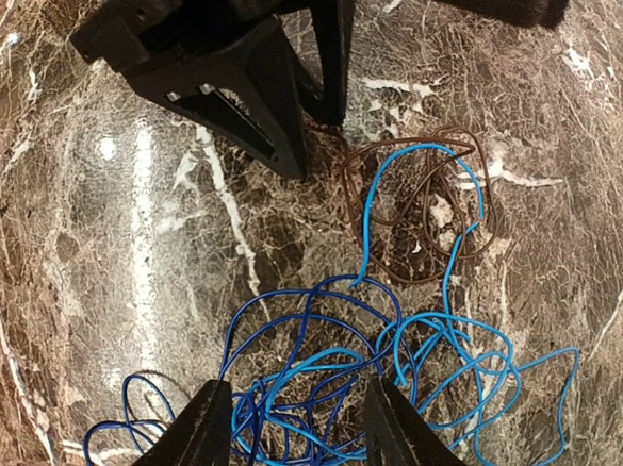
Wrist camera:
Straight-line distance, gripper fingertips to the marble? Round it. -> 5 inches.
